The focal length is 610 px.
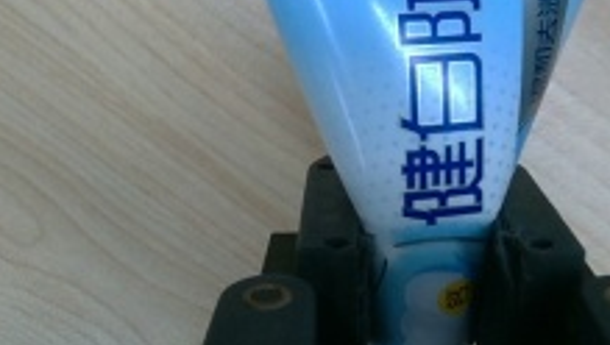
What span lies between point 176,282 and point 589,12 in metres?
0.134

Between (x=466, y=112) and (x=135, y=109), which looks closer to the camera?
(x=466, y=112)

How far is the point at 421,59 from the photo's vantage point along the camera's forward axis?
0.227 feet

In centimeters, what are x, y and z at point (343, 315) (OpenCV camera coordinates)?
(0.5, 1.8, 7.7)

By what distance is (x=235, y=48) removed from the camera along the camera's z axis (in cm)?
16.2

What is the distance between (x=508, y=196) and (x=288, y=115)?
8.8cm

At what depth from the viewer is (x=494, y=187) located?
0.249ft

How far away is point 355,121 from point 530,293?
3.0 centimetres

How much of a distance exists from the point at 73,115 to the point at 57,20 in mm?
25

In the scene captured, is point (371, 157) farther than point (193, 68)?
No

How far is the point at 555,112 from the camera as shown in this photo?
0.160m

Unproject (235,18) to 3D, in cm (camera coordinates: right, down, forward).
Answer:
(-1.8, -4.1, 16.1)

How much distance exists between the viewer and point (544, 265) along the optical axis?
0.235 ft

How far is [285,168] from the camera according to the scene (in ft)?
0.543

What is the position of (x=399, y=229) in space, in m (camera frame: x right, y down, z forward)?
(0.012, 0.007, 0.078)

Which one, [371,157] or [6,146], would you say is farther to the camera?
[6,146]

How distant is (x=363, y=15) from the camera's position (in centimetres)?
6.8

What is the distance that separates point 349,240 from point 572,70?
0.111 metres

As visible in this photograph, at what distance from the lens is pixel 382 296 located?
3.31 inches

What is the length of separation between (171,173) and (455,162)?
10.8 cm

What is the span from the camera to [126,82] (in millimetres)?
164
